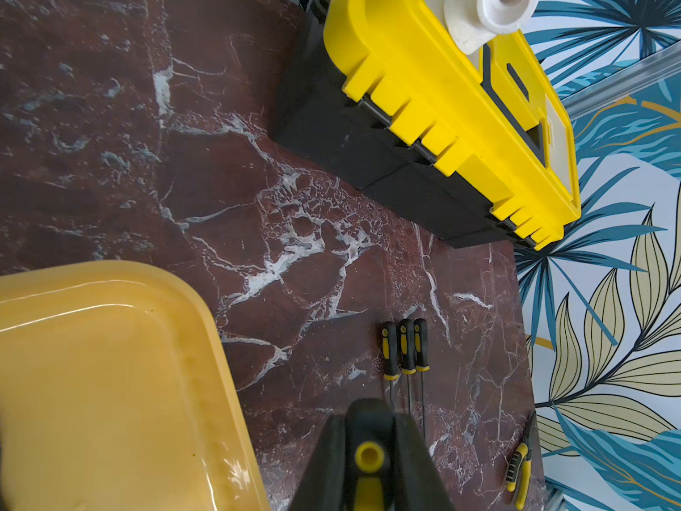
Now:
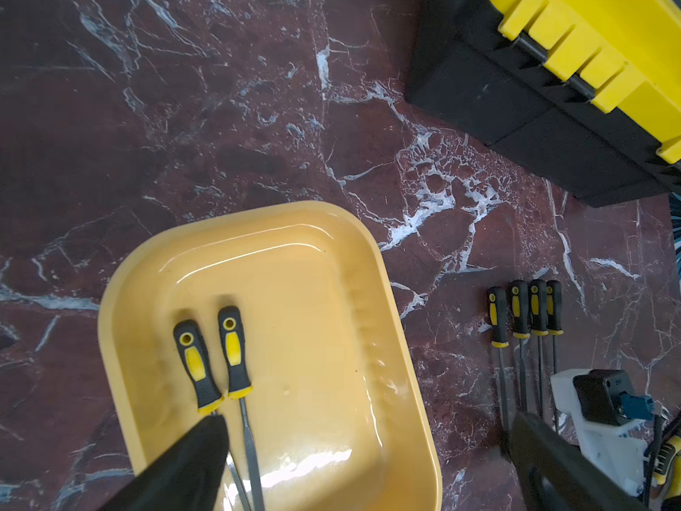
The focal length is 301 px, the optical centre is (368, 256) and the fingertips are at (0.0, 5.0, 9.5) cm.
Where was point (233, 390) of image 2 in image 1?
out of view
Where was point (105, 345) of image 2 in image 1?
out of view
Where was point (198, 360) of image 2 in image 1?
out of view
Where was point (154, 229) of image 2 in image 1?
out of view
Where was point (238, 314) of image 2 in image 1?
out of view
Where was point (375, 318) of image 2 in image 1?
[210, 391]
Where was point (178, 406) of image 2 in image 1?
out of view
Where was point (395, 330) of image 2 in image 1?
[229, 404]
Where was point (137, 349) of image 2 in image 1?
out of view
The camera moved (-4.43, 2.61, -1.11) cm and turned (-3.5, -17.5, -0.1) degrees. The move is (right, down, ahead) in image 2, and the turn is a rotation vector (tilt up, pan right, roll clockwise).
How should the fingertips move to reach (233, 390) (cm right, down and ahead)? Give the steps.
Match in image 1: out of view, so can't triangulate
Estimated depth: about 21.4 cm
Right of the camera: about -9.6 cm
Down from the camera: about 8.9 cm
Offset = (right, down, depth) - fingertips = (-9.6, 8.9, 21.4) - (0.0, 5.0, 9.5) = (-9.6, 3.9, 11.9) cm
Would closing now pinch that exact spot? no
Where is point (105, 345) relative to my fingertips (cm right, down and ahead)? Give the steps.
Match in image 1: out of view, so can't triangulate
Estimated depth: about 14.7 cm
Right of the camera: about -12.9 cm
Down from the camera: about 4.1 cm
Offset = (right, down, depth) - fingertips = (-12.9, 4.1, 14.7) - (0.0, 5.0, 9.5) = (-12.9, -0.9, 5.2) cm
Would closing now pinch that exact spot? no
